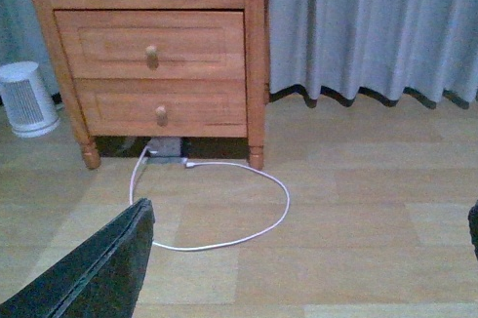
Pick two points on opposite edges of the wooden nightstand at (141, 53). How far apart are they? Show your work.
Real size ≈ 46.5 cm
Edge pixels: (50, 53), (268, 53)
Size in pixels = 268 - 50 = 218 px
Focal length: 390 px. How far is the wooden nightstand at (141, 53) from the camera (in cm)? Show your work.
Depth = focal length × real size / size in pixels = 390 × 46.5 / 218 = 83.2 cm
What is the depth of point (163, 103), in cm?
89.4
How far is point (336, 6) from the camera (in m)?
1.110
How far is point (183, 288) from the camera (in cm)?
70.4
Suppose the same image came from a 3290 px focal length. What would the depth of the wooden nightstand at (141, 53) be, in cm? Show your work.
Depth = focal length × real size / size in pixels = 3290 × 46.5 / 218 = 701.8 cm
